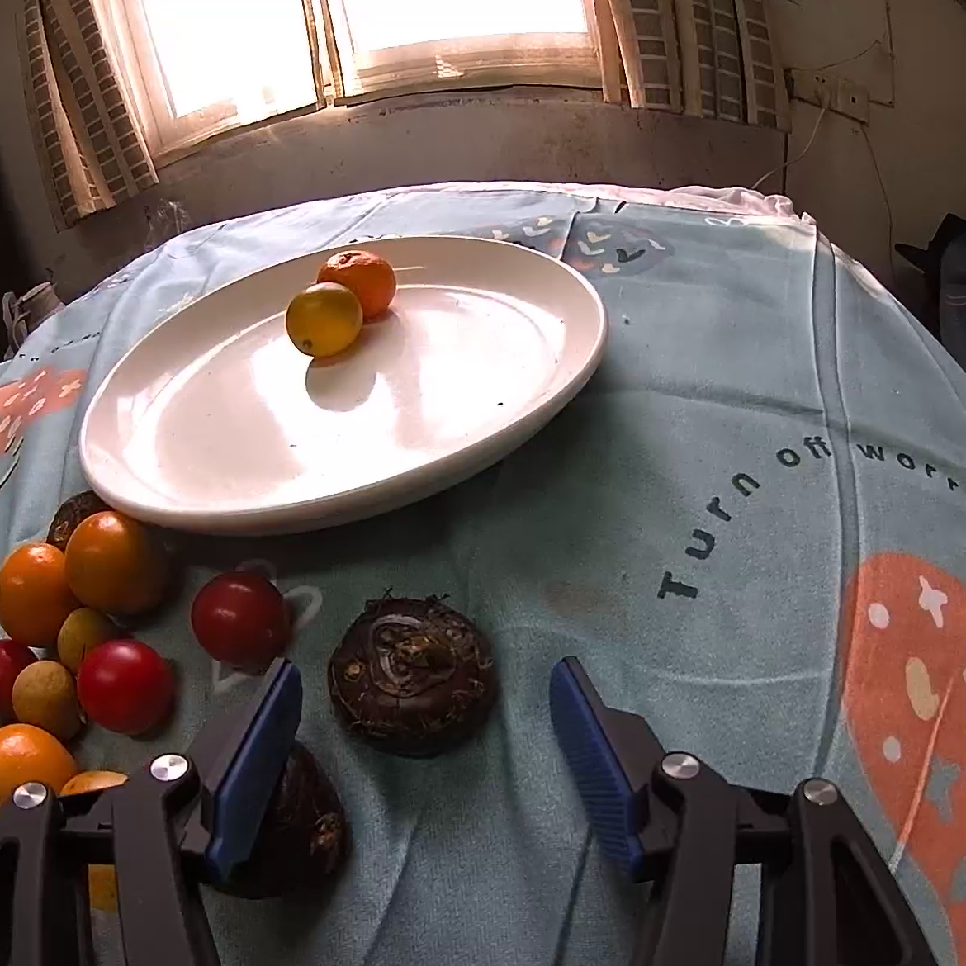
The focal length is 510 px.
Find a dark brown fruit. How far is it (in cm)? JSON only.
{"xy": [409, 689], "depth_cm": 11.5}
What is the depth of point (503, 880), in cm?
9.5
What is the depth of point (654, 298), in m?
0.229
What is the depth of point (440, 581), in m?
0.152
